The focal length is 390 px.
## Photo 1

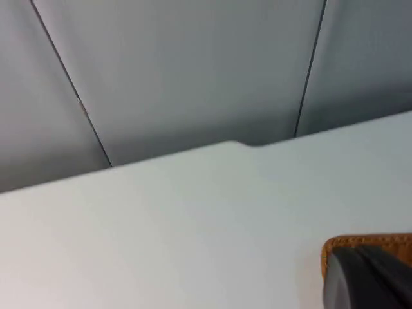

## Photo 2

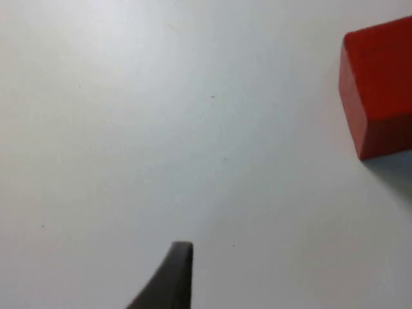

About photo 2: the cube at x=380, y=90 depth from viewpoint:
18 centimetres
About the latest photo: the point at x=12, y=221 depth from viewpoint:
27 centimetres
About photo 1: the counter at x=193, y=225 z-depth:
68 centimetres
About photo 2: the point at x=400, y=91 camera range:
18 centimetres
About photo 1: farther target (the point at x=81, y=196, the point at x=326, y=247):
the point at x=81, y=196
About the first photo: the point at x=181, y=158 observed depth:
76 centimetres
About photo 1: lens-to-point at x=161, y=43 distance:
61 centimetres
